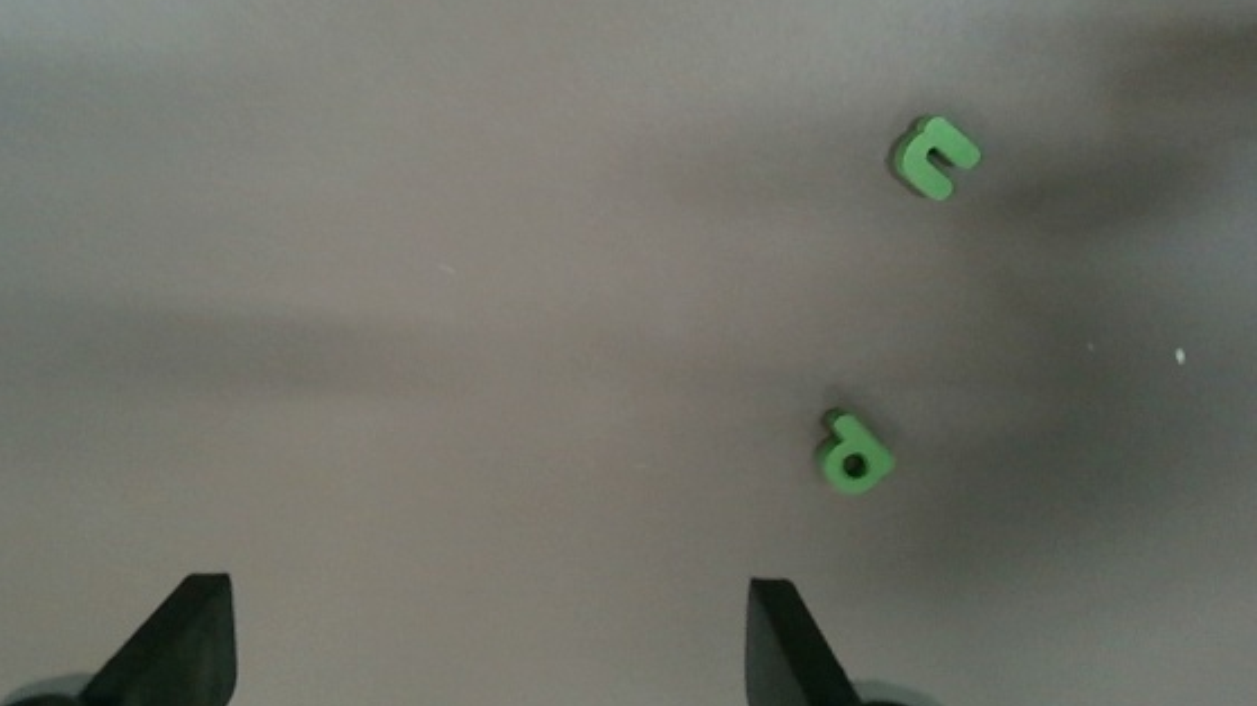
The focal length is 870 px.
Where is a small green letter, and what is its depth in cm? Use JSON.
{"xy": [855, 462], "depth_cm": 34.6}
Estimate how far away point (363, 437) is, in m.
0.341
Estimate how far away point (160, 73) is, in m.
0.302
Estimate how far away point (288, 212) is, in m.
0.316
